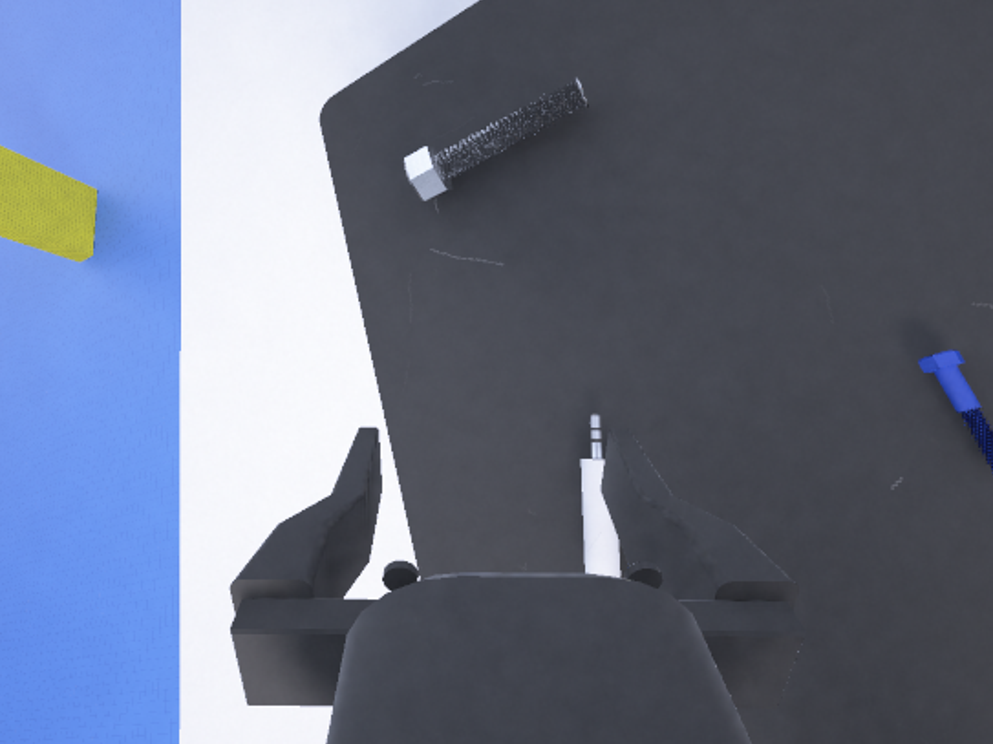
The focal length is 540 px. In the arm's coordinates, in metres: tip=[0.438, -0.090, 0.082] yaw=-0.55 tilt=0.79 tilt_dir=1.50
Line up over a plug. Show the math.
Plug: at (597, 514)
Going straight down, the gripper lands at: (554, 463)
Error right in the image ≈ 0.015 m
Error up in the image ≈ -0.014 m
Image right, in the arm's axes = (cos(yaw), sin(yaw)) = (cos(-0.55), sin(-0.55)) = (0.853, -0.523)
Image up, in the arm's axes = (-sin(yaw), cos(yaw)) = (0.523, 0.853)
Move = error right · image right + error up · image up = 0.015 · (0.853, -0.523) + (-0.014) · (0.523, 0.853) = (0.005, -0.020) m
Goal = tip + move = (0.438, -0.090) + (0.005, -0.020) = (0.443, -0.110) m
Length of the move = √(0.005² + (-0.020)²) = 0.021 m
Lined up before the move (within 0.02 m)? 0.021 ≥ 0.02, so no
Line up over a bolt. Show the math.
Bolt: at (968, 408)
Going straight down, the gripper lands at: (554, 463)
Error right in the image ≈ 0.107 m
Error up in the image ≈ 0.014 m
Image right, in the arm's axes = (cos(yaw), sin(yaw)) = (cos(-0.55), sin(-0.55)) = (0.853, -0.523)
Image up, in the arm's axes = (-sin(yaw), cos(yaw)) = (0.523, 0.853)
Move = error right · image right + error up · image up = 0.107 · (0.853, -0.523) + 0.014 · (0.523, 0.853) = (0.099, -0.044) m
Goal = tip + move = (0.438, -0.090) + (0.099, -0.044) = (0.537, -0.134) m
Length of the move = √(0.099² + (-0.044)²) = 0.108 m
Lined up before the move (within 0.02 m)? 0.108 ≥ 0.02, so no
